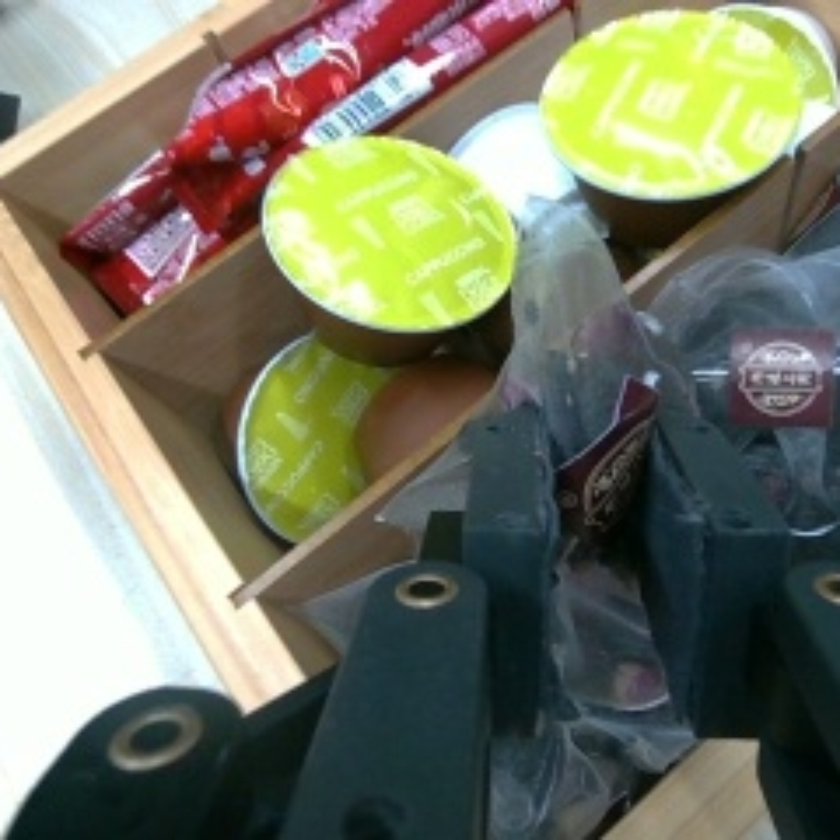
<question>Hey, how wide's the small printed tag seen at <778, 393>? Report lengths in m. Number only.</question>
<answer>0.02</answer>
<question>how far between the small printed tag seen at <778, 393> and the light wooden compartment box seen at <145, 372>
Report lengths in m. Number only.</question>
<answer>0.14</answer>
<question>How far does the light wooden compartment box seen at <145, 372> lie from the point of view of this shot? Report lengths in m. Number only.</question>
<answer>0.17</answer>
